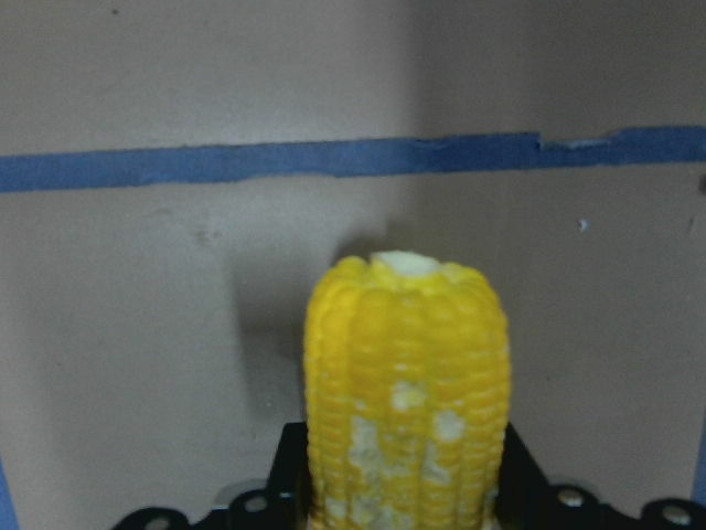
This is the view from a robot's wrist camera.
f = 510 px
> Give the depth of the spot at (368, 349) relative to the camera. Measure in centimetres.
Around 11.1cm.
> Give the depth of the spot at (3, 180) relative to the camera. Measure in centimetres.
Around 14.7cm.
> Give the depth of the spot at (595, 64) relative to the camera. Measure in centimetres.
Around 14.0cm.
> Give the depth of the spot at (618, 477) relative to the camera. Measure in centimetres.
Around 17.7cm.
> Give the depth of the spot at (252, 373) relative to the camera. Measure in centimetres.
Around 16.5cm.
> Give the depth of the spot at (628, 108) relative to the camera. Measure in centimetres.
Around 14.3cm.
